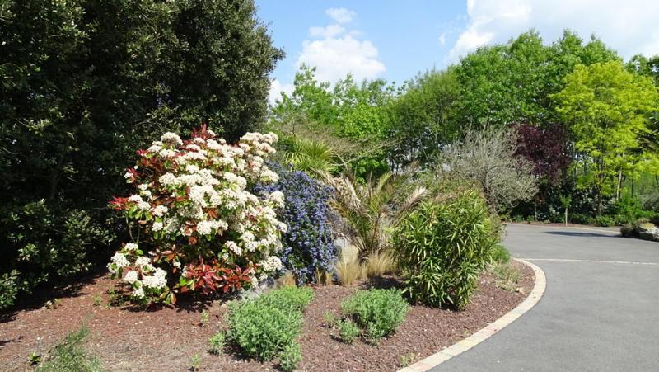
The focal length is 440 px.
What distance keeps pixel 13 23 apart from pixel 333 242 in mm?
4685

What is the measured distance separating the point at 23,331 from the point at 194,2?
5227 millimetres

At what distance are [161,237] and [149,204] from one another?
42cm

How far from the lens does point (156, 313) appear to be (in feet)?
15.6

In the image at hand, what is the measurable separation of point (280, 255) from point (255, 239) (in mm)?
816

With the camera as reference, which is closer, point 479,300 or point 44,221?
point 44,221

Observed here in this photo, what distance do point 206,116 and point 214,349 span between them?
15.6 feet

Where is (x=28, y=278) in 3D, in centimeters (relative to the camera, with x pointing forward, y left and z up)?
(476, 329, -101)

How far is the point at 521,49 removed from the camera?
28.8 m

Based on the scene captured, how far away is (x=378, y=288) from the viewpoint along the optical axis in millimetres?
6148

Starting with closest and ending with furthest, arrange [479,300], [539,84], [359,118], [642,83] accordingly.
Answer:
[479,300]
[642,83]
[539,84]
[359,118]

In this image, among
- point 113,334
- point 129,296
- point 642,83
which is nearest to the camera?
point 113,334

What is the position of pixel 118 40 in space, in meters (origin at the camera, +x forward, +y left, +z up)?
(5.52, 2.68, 1.85)

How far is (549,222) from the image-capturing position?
22547mm

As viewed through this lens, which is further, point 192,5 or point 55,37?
point 192,5

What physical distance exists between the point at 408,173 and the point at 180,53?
4432 mm

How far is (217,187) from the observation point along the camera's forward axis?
5145 mm

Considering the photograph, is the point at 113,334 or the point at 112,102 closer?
the point at 113,334

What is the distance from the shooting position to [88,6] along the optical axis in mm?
5133

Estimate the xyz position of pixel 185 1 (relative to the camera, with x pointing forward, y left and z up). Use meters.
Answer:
(6.79, 2.24, 2.88)

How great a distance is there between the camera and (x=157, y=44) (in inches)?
237

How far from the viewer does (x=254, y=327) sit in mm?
3623

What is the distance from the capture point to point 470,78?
95.8ft
